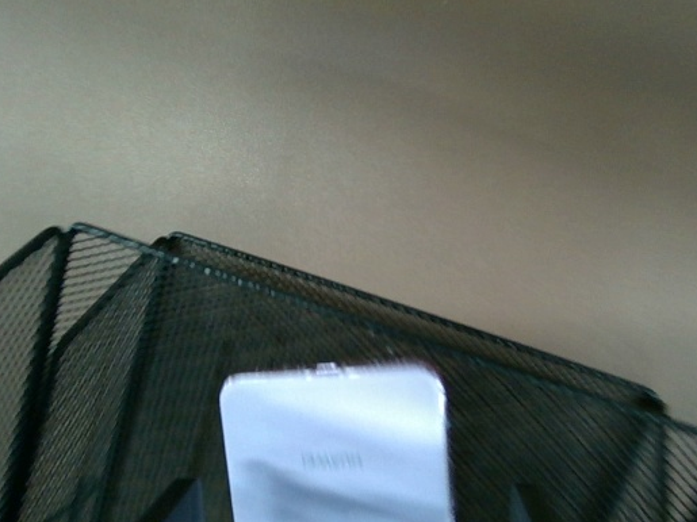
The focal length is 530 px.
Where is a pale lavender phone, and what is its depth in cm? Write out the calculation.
Position in the image: (340, 507)
Opposite edges: (232, 506), (450, 490)
Size in the image = sqrt((450 - 232)^2 + (506 - 490)^2) = 219 px
True size: about 7.2 cm
Distance = focal length * true size / size in the image = 530 * 7.2 / 219 = 17.4 cm
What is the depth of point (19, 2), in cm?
24.8
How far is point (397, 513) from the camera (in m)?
0.168
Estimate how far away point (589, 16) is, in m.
0.229
